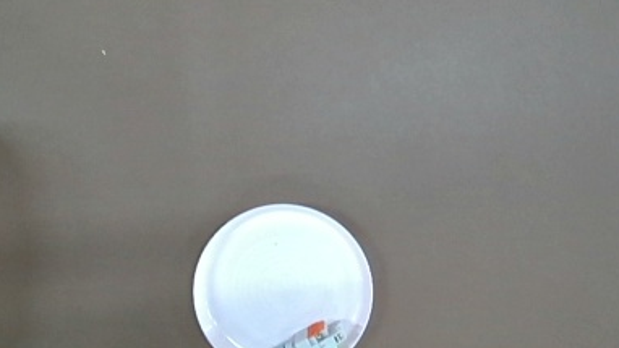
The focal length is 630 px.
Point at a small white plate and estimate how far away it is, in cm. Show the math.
Position in the image: (282, 267)
Edge pixels: (193, 292), (371, 292)
Size in the image = 371 - 193 = 178 px
Physical size ≈ 18.4 cm
Depth = focal length * physical size / size in the image = 630 * 18.4 / 178 = 65.1 cm
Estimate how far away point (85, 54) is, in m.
0.638
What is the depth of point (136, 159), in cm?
64.8
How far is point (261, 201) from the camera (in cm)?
65.4
